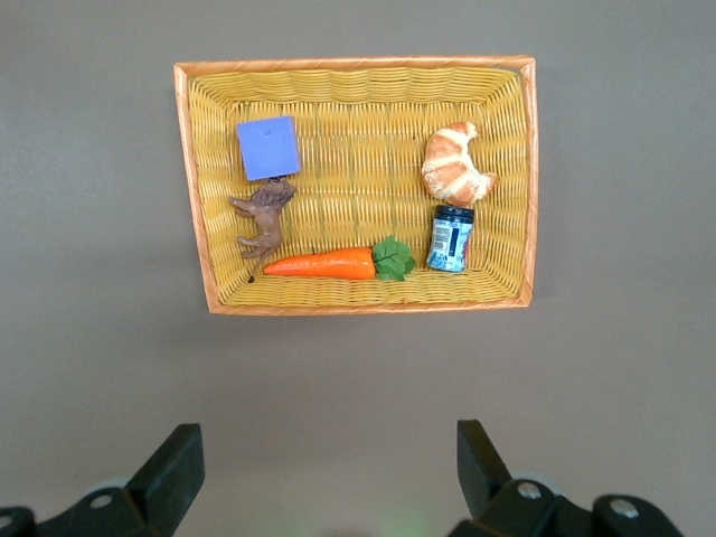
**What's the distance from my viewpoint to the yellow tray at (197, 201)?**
Around 0.487 metres

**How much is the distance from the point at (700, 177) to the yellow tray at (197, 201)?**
Around 0.630 metres

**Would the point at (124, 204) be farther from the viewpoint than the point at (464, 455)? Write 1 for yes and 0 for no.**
1

